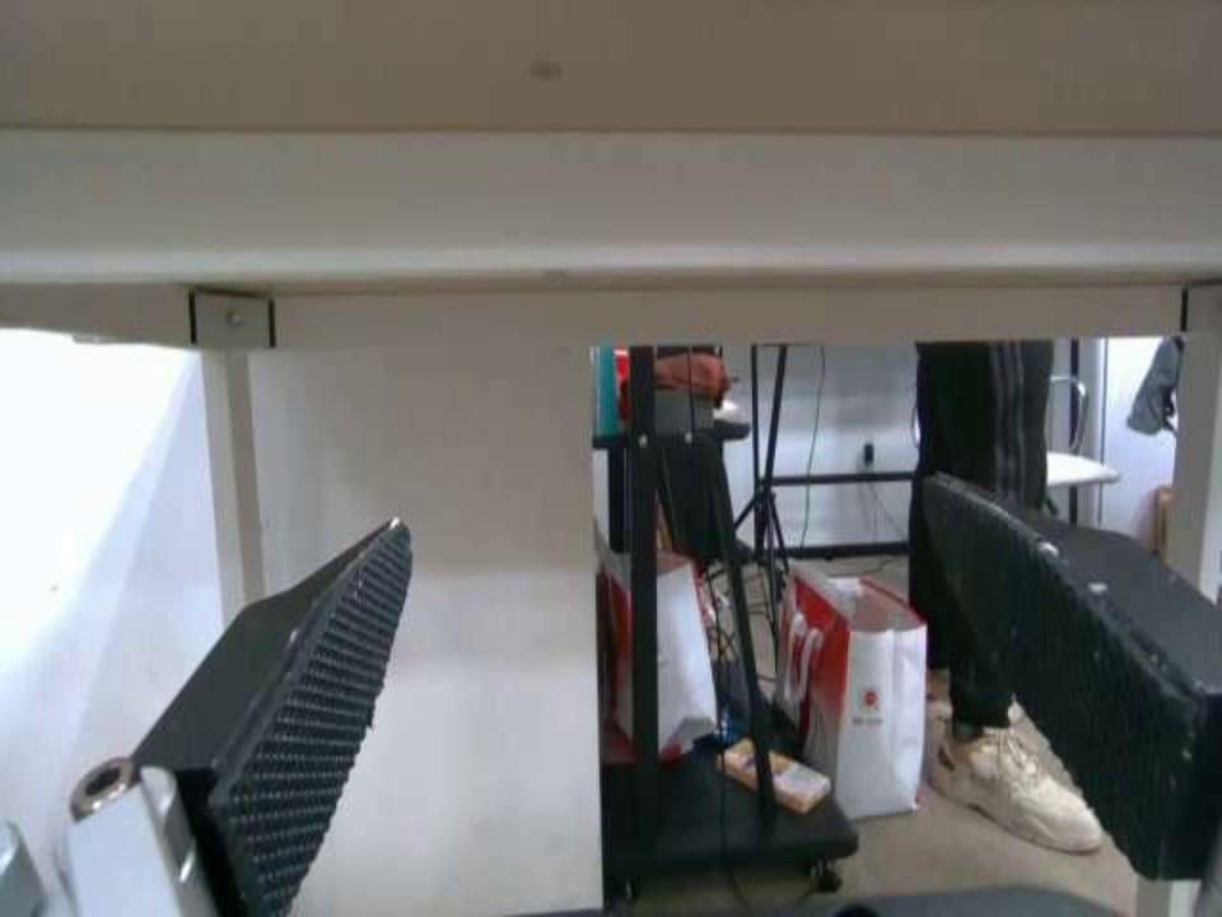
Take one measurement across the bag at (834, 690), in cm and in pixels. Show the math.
Real span ≈ 30.1 cm
Edge pixels: (777, 689), (924, 694)
Span in pixels = √((924 - 777)² + (694 - 689)²) = 147 px
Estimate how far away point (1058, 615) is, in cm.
8.3
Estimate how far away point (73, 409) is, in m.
0.788
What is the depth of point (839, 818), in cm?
103.0
